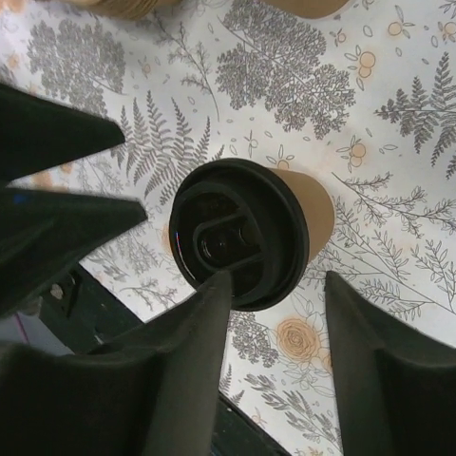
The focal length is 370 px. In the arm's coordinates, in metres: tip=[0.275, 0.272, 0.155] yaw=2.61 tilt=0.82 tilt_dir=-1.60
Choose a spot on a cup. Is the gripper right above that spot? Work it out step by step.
Cup: pixel (254, 220)
Going straight down, the gripper lands at: (369, 228)
Gap right in the image ~ -0.027 m
Gap up in the image ~ 0.019 m
Image right, in the arm's axes = (cos(yaw), sin(yaw)) = (cos(2.61), sin(2.61)) = (-0.862, 0.507)
Image up, in the arm's axes = (-sin(yaw), cos(yaw)) = (-0.507, -0.862)
Move = gap right * image right + gap up * image up = -0.027 * (-0.862, 0.507) + 0.019 * (-0.507, -0.862) = (0.014, -0.030) m
Target = tip + move = (0.275, 0.272) + (0.014, -0.030) = (0.289, 0.242) m
Length of the move = sqrt(0.014**2 + (-0.030)**2) = 0.033 m
Lined up (within 0.02 m)? 0.033 >= 0.02, so no
